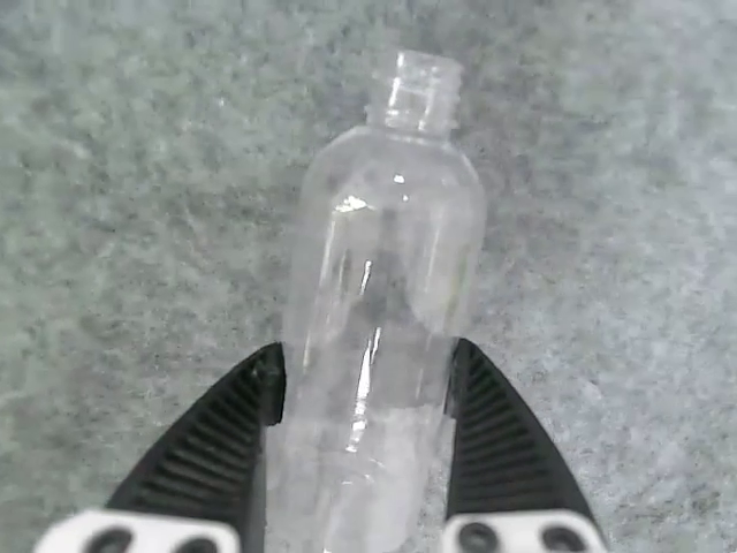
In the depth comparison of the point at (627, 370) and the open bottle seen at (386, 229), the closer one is the open bottle seen at (386, 229).
